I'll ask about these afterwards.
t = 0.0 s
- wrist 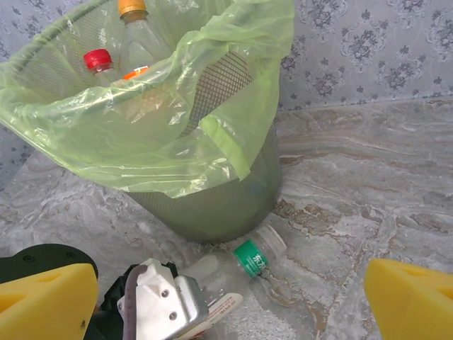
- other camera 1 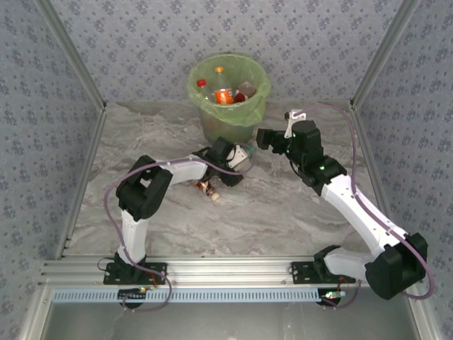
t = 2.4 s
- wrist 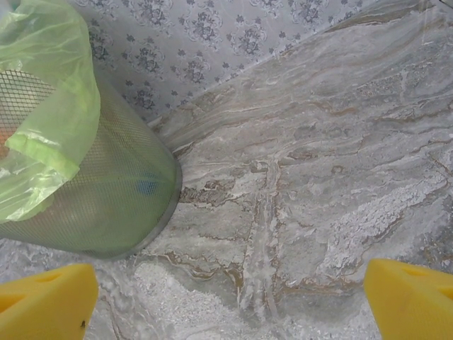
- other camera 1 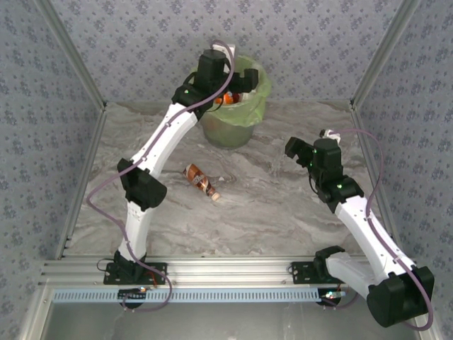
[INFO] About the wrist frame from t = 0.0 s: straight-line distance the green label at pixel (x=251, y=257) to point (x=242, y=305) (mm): 68
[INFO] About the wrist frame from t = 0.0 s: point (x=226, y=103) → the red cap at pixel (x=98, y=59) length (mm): 224
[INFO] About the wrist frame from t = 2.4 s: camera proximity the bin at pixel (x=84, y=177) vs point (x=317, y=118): bin at pixel (x=84, y=177)
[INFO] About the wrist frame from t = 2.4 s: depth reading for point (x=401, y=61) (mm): 378
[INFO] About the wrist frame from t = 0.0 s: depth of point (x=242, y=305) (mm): 340
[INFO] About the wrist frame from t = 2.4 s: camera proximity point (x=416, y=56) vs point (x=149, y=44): point (x=416, y=56)
